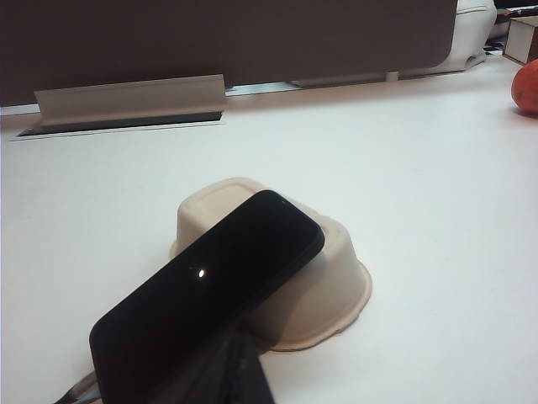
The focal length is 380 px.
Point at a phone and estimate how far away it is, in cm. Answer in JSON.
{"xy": [145, 341], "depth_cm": 23.4}
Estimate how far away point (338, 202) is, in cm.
40.5
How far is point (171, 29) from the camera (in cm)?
69.2
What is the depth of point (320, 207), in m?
0.40
